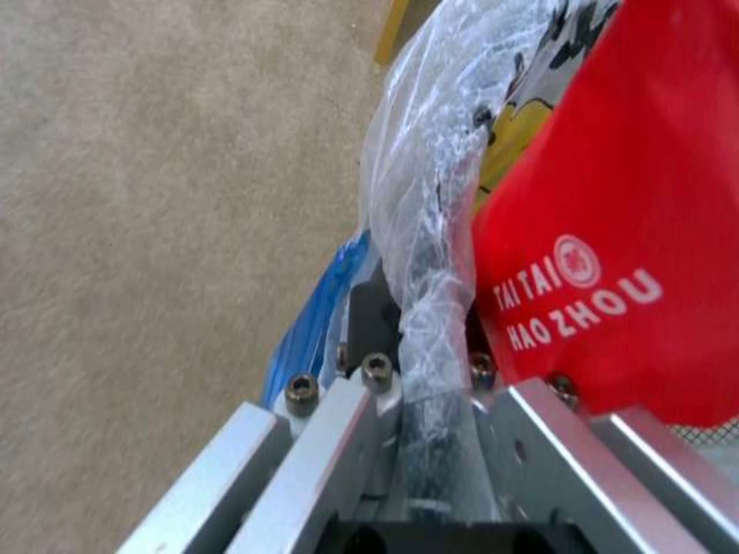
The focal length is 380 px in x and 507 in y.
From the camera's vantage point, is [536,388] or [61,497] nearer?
[536,388]

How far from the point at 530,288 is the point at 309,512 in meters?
0.08

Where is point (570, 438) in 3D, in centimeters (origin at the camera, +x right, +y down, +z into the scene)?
(3.9, 2.3, 7.3)

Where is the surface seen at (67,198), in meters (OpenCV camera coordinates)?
(-0.335, -0.066, 0.417)

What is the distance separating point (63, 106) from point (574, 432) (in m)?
0.59

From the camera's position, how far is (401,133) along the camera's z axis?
12.8 centimetres

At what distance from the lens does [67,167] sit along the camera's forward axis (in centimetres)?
43.1

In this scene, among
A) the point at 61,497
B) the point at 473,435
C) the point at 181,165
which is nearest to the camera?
the point at 473,435

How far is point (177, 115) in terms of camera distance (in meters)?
0.51

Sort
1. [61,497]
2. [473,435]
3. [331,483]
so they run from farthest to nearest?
[61,497], [473,435], [331,483]

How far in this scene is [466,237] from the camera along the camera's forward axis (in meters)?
0.11

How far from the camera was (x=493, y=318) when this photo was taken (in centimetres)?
12.3

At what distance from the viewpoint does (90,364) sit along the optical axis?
367 mm

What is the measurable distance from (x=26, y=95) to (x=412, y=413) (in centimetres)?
57.8

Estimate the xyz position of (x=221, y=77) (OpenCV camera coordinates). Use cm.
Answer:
(-22.1, -22.6, 56.4)

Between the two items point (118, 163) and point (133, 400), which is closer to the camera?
point (133, 400)

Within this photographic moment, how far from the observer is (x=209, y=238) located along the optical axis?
1.515ft

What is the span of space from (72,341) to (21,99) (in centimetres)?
24.8

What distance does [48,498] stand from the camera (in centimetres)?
32.1

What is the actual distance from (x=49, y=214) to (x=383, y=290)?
1.477ft

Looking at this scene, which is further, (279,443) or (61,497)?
(61,497)

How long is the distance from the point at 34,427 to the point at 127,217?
183 millimetres

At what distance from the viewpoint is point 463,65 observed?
112 millimetres
